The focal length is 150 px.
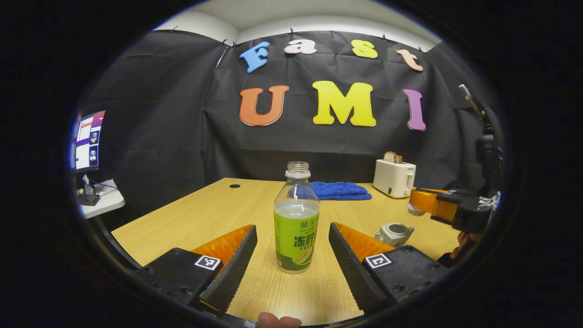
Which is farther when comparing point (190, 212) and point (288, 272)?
point (190, 212)

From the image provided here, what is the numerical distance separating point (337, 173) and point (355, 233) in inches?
24.94

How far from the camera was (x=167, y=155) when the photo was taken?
58.3 cm

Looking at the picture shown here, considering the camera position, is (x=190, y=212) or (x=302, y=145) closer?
(x=190, y=212)

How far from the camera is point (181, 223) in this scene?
28.1 centimetres

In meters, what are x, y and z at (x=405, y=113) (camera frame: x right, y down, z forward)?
(0.670, -0.360, 0.599)

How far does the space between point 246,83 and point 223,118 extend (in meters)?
0.301

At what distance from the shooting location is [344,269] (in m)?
0.084

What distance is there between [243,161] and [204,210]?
0.448m

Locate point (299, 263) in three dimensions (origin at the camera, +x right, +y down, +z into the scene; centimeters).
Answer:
(1.2, 15.3, 16.4)

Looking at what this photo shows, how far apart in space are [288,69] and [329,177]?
0.782 metres

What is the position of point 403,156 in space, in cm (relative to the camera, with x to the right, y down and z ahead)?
(64.1, -7.0, 65.1)

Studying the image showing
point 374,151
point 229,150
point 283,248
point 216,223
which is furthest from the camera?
point 229,150

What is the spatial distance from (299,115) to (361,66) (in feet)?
1.851

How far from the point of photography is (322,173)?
0.728 metres

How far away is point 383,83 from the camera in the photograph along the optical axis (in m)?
0.600

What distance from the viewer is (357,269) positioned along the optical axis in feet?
0.210

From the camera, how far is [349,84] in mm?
639

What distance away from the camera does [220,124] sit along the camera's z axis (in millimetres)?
773

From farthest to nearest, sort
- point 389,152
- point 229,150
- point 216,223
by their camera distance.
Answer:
point 229,150 > point 389,152 > point 216,223

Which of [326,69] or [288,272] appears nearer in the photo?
[288,272]

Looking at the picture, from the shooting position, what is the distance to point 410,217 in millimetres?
303

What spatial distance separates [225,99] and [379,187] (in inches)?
40.75
